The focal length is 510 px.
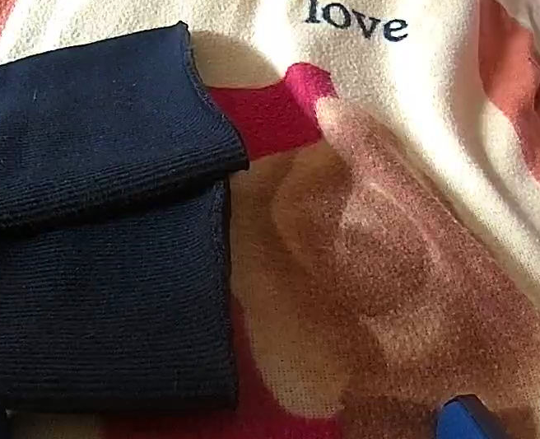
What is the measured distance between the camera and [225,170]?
0.148 m

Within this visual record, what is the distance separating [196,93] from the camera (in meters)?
0.169

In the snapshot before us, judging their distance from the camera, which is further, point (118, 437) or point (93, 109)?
point (93, 109)

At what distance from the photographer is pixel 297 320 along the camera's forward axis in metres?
0.129

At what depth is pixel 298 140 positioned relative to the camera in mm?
182

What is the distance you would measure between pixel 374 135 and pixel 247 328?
8.7 cm

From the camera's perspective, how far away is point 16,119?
15.2 cm

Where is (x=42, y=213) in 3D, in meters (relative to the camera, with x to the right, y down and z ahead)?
(-0.062, -0.002, 0.128)

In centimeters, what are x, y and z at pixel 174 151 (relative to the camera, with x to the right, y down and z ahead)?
(-2.8, -2.0, 14.7)

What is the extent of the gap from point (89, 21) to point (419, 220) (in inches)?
7.16

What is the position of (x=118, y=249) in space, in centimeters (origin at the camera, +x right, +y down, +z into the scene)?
(-3.9, 0.7, 12.7)

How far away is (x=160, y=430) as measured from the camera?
0.104 metres

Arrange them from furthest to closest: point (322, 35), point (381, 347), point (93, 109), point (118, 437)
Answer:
point (322, 35), point (93, 109), point (381, 347), point (118, 437)

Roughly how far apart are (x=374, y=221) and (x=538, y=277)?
2.25 inches

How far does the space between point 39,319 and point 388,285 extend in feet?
0.304

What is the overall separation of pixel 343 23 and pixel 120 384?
18.9 cm

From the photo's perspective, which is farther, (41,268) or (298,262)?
(298,262)

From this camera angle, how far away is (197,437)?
10.4 centimetres

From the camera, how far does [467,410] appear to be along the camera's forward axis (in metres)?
0.098

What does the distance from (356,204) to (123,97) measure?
8.6 cm

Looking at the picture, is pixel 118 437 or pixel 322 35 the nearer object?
pixel 118 437

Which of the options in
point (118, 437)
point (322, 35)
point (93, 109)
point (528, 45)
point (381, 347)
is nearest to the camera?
point (118, 437)

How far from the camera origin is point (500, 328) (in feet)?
0.416
